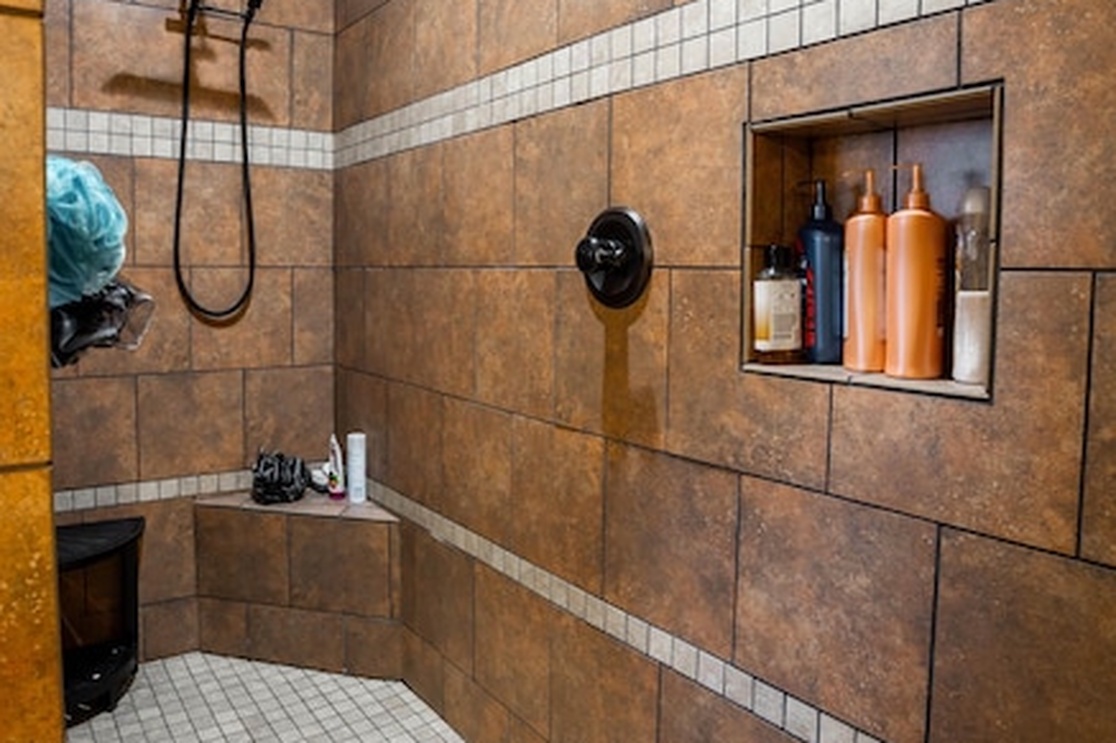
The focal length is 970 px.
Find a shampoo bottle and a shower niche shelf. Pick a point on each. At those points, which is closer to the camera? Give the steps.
Shampoo bottle: pixel (915, 284), depth ~ 104.8 cm
Shower niche shelf: pixel (841, 169), depth ~ 118.2 cm
Comparison: 104.8 < 118.2
Answer: shampoo bottle
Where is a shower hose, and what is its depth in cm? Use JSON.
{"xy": [185, 157], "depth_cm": 213.3}
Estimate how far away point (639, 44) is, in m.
1.343
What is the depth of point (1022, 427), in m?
0.929
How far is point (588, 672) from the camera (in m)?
1.487
